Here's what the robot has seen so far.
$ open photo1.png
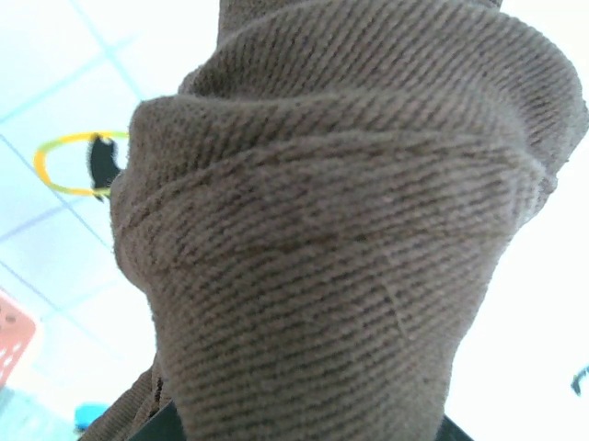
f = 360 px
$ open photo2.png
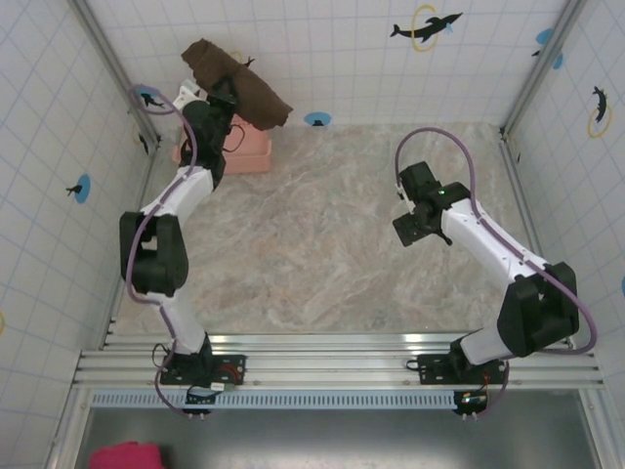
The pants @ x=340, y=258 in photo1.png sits 2.1 inches from the camera.
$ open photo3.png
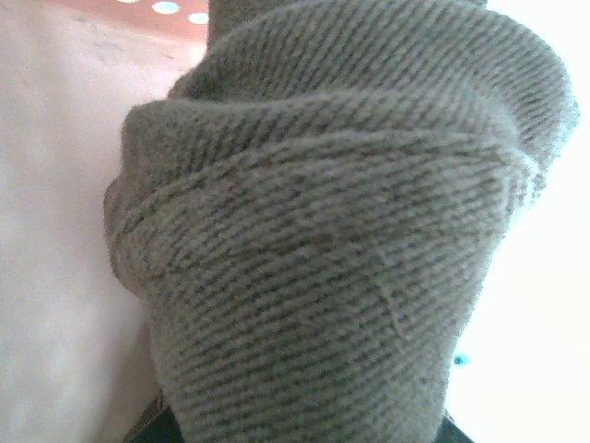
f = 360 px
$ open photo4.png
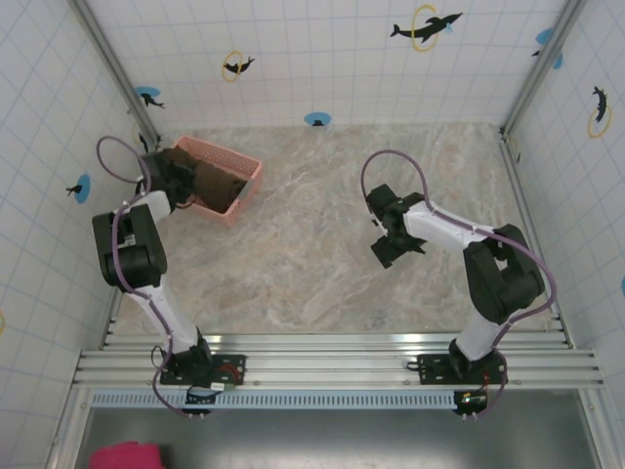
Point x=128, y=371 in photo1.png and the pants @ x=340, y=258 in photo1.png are 15.5 inches apart.
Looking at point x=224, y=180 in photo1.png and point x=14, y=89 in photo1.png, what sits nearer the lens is point x=224, y=180 in photo1.png.
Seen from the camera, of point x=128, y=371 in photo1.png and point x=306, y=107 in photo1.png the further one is point x=128, y=371 in photo1.png.
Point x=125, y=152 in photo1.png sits 10.4 inches from the camera.
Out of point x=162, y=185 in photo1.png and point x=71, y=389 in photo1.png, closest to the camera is point x=162, y=185 in photo1.png.
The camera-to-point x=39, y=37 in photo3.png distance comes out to 4.6 inches.
